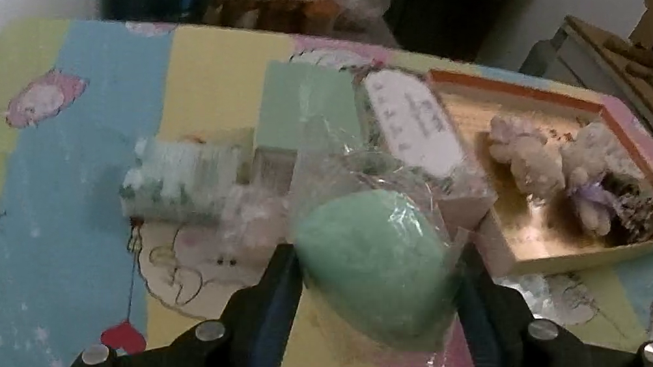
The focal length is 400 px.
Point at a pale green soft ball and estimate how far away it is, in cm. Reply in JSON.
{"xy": [373, 254], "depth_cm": 9.7}
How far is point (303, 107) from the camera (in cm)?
24.5
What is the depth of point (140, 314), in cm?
18.3
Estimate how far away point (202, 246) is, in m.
0.226
